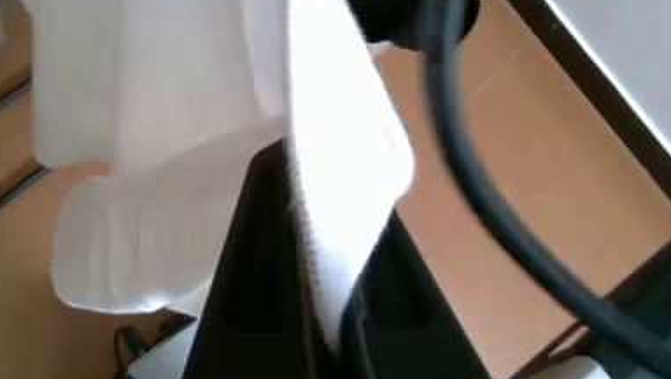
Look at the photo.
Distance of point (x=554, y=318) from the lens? 1.494m
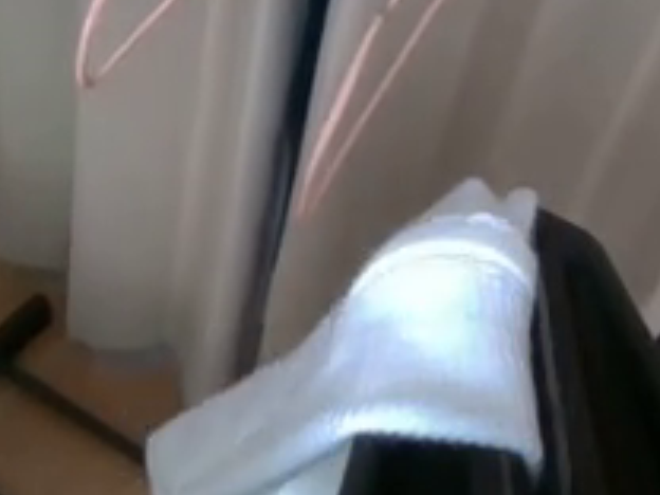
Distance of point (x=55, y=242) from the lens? 1.488m
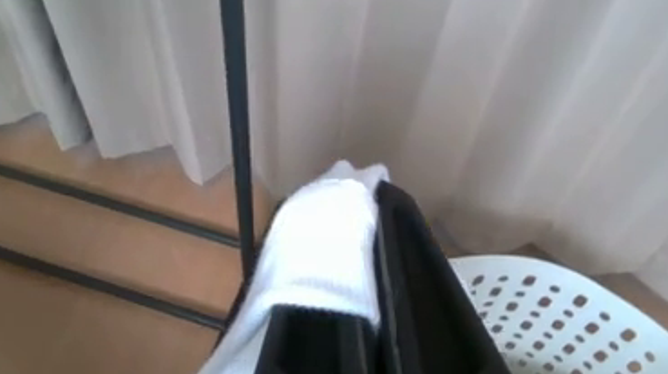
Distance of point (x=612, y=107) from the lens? 0.790m
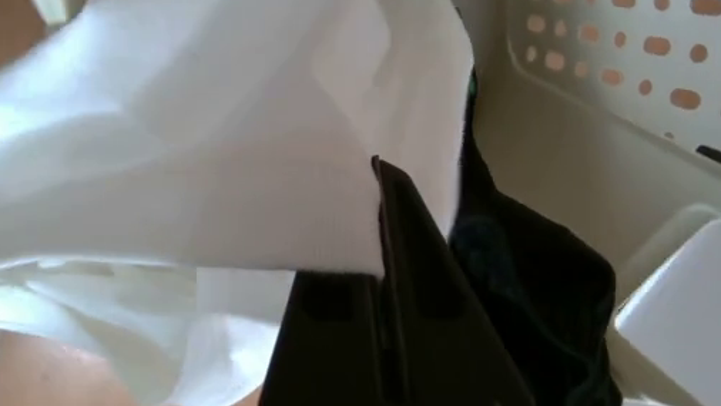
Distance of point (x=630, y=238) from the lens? 0.383m
